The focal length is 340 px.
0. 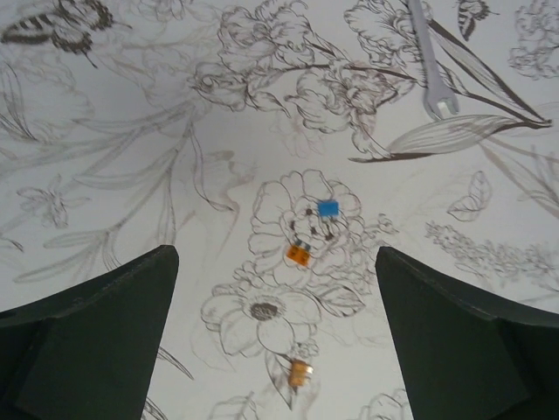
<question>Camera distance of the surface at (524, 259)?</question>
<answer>Somewhere near 36.5 cm.</answer>
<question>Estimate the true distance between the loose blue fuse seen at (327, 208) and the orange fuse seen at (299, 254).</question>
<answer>Around 4.9 cm, point to point.</answer>
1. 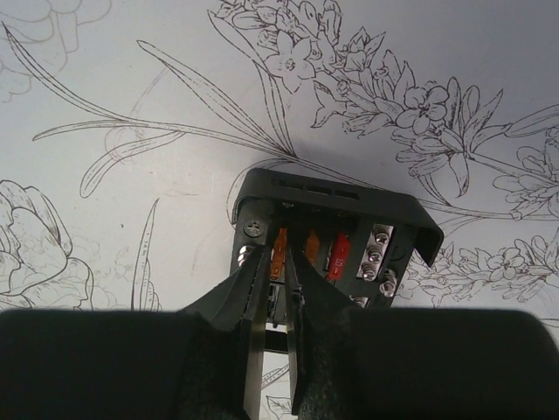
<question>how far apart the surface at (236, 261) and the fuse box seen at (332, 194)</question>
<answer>The distance is about 5.2 cm.</answer>
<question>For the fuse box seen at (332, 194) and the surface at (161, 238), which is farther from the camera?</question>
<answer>The surface at (161, 238), by depth.</answer>
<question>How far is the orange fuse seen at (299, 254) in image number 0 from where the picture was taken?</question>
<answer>Close to 29.7 cm.</answer>
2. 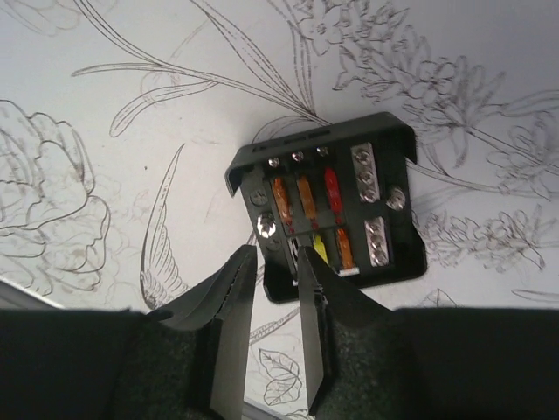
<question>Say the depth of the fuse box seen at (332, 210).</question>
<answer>The fuse box seen at (332, 210) sits about 17.2 cm away.</answer>
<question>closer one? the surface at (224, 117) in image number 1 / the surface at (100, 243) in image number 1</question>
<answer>It's the surface at (224, 117) in image number 1.</answer>
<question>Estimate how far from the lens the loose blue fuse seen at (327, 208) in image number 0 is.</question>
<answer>The camera is 30.9 cm from the loose blue fuse seen at (327, 208) in image number 0.</answer>
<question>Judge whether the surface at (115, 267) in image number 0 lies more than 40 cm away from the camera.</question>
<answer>no</answer>
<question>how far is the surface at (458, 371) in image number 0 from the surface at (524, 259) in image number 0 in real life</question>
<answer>Close to 35.9 cm.</answer>
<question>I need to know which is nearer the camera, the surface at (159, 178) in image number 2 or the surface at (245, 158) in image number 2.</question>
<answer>The surface at (245, 158) in image number 2 is closer to the camera.</answer>
